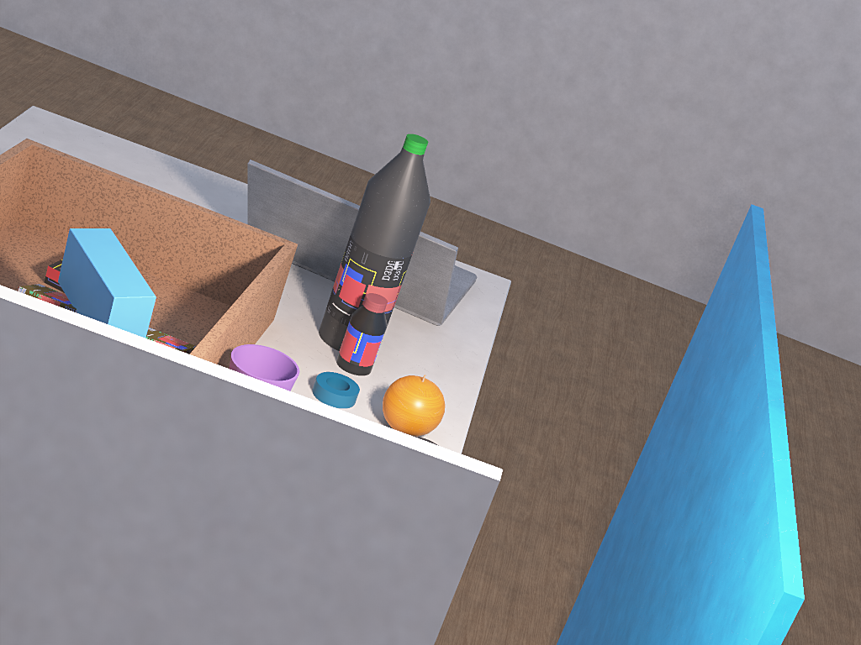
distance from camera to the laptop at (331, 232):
233 centimetres
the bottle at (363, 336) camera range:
217 centimetres
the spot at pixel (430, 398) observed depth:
206 centimetres
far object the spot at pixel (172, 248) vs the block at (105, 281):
the spot at pixel (172, 248)
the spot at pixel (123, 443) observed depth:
139 centimetres
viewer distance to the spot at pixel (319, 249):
238 centimetres
